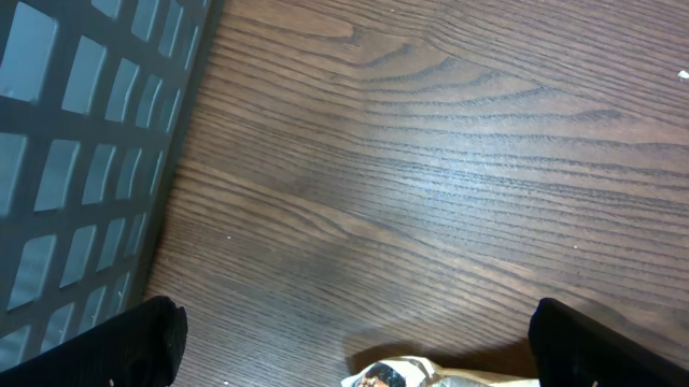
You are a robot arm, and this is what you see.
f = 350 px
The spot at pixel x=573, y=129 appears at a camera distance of 23.2 centimeters.
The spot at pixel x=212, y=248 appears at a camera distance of 24.7 centimeters.
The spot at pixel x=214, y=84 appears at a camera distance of 24.3 centimeters.
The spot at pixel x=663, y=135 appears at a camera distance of 22.9 centimeters.
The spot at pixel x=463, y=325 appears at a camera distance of 23.9 centimeters.
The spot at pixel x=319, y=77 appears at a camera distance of 24.0 centimeters.
